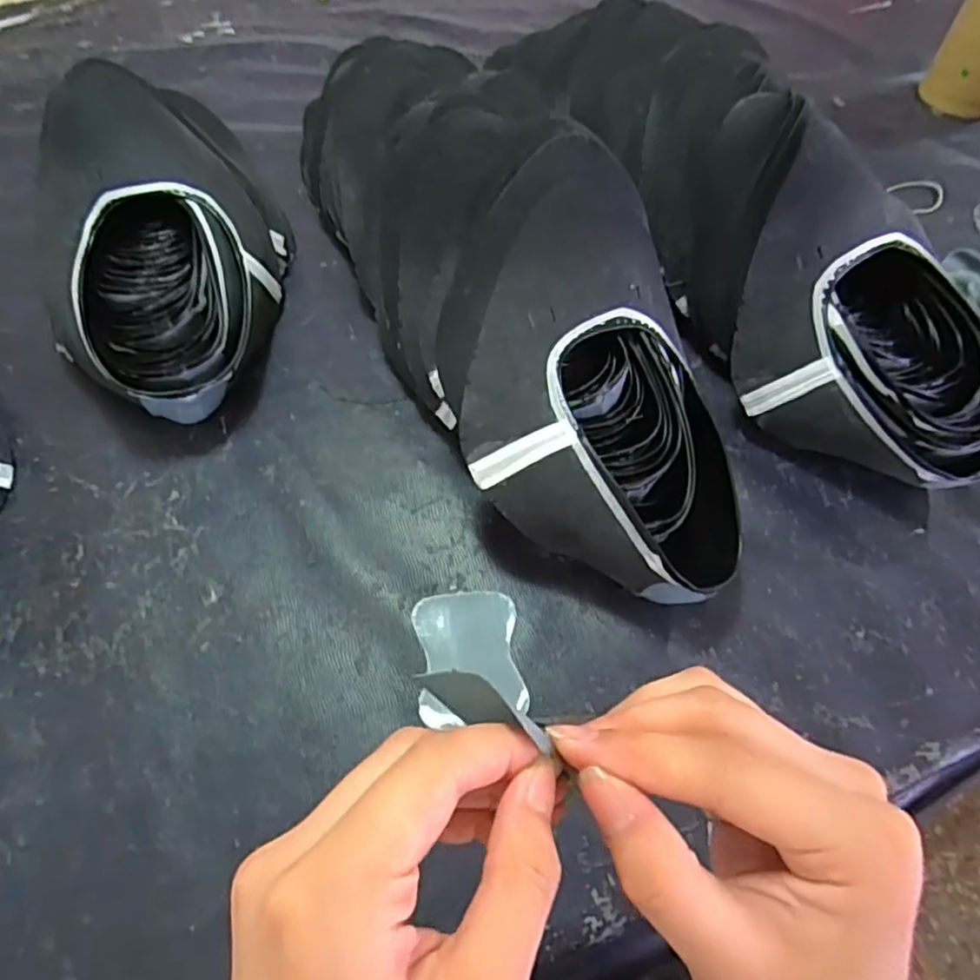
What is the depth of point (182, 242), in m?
0.406
